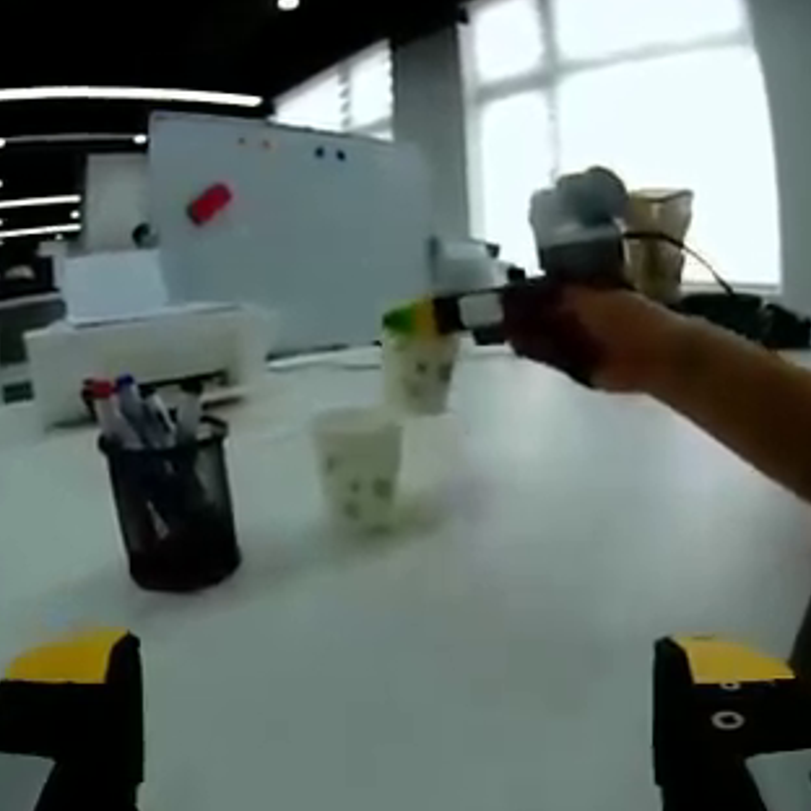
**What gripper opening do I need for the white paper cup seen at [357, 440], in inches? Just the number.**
2

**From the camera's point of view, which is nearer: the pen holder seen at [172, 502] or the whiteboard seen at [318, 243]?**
pen holder

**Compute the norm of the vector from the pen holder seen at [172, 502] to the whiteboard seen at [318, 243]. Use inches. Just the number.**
47

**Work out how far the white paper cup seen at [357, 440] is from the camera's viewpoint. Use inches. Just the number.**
15

